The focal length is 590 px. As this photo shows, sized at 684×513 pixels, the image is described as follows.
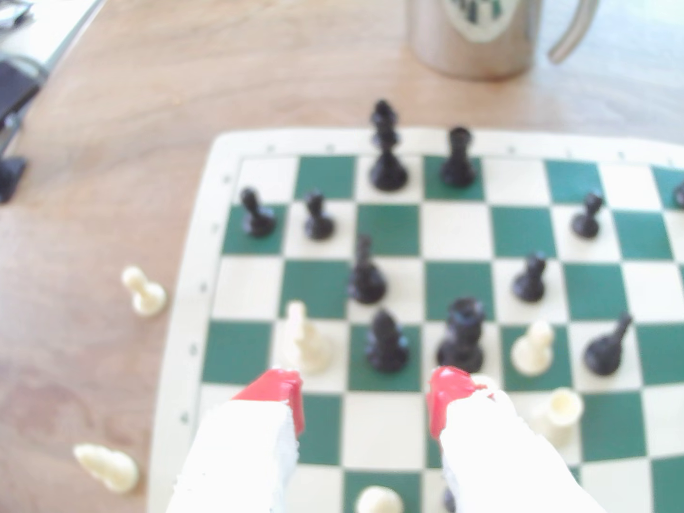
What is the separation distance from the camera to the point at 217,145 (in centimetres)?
33.6

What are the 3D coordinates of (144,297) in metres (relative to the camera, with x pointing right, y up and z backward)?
(-0.101, -0.020, -0.284)

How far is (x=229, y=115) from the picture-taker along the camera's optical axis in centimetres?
34.9

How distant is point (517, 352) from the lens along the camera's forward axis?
0.253m

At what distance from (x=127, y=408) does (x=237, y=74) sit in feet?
0.737

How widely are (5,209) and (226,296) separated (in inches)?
7.36

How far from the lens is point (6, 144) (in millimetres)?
364

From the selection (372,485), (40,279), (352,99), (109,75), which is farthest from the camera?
(109,75)

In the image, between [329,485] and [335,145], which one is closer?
[329,485]

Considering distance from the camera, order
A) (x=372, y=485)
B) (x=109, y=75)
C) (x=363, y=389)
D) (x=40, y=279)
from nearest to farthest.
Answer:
(x=372, y=485), (x=363, y=389), (x=40, y=279), (x=109, y=75)

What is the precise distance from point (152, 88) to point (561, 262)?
286 mm

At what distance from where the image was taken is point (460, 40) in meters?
0.324

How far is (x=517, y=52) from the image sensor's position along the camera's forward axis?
33.2 centimetres

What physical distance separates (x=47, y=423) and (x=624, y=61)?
0.433 m

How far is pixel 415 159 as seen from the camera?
1.046 feet

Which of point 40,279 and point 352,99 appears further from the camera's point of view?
point 352,99

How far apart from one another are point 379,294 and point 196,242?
0.102m

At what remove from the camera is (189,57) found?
1.258 feet

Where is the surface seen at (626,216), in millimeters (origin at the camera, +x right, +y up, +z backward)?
(156, 23, -291)

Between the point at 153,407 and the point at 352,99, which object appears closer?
the point at 153,407

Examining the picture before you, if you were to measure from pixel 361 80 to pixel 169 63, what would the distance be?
0.142m

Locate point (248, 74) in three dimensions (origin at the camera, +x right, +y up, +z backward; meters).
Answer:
(-0.063, 0.121, -0.367)

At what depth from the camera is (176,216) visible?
314mm
